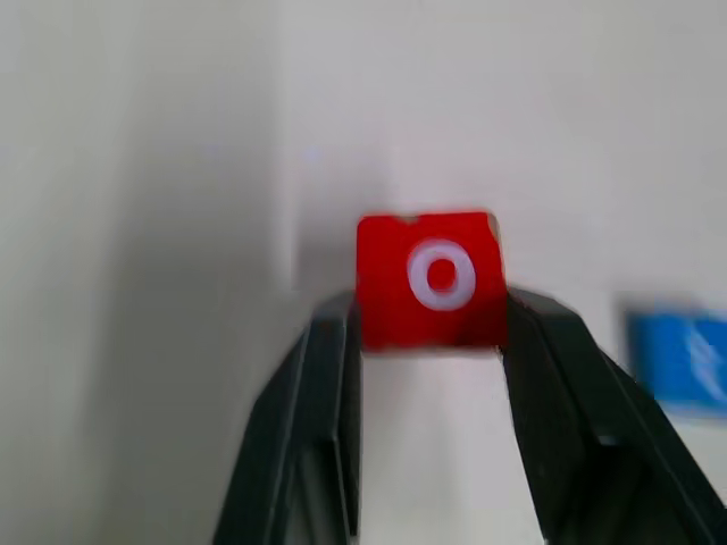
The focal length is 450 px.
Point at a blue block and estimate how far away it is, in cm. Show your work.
Position in the image: (677, 349)
Edges: (677, 313), (677, 409)
Apparent span = 409 - 313 = 96 px
Physical span ≈ 3.0 cm
Depth = focal length * physical span / apparent span = 450 * 3.0 / 96 = 14.1 cm
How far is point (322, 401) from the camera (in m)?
0.064
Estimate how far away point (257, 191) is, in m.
0.175
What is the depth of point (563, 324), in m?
0.075
